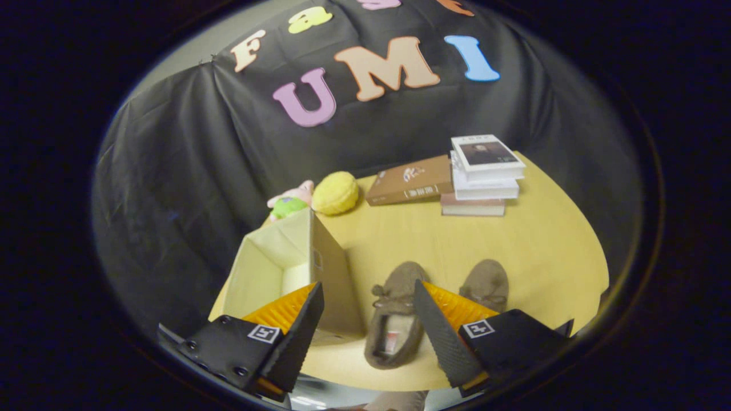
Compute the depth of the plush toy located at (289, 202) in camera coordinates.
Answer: 0.675 metres
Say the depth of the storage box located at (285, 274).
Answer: 0.465 metres
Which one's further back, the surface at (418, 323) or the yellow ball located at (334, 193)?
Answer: The yellow ball located at (334, 193)
